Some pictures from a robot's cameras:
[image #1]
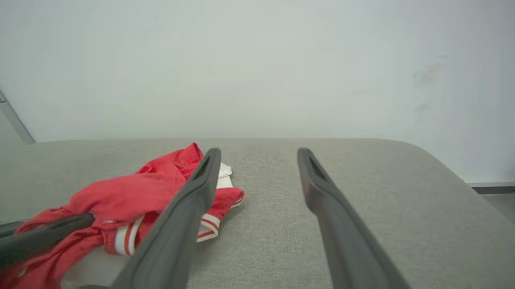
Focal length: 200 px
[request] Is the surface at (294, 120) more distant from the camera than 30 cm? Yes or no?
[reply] yes
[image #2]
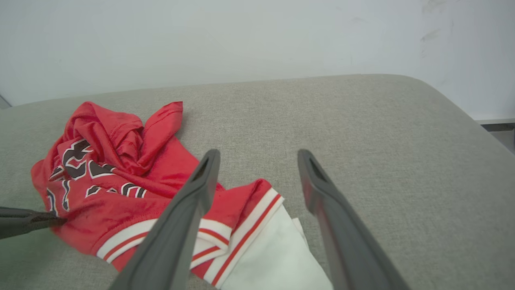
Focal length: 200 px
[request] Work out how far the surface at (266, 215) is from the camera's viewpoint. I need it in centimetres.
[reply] Seen from the camera, the surface at (266, 215) lies at a depth of 17 cm.
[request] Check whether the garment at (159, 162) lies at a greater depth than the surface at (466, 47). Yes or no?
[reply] no
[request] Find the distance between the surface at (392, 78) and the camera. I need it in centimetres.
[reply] The camera sees the surface at (392, 78) at a depth of 40 cm.
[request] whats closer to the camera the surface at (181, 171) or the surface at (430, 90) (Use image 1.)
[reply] Of the surface at (181, 171) and the surface at (430, 90), the one in front from the camera's view is the surface at (181, 171).
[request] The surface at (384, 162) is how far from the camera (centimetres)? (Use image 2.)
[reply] The z-distance from the camera to the surface at (384, 162) is 24 cm.
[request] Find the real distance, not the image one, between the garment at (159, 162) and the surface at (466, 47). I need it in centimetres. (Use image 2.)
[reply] A string stretched from the garment at (159, 162) to the surface at (466, 47) would measure 81 cm.
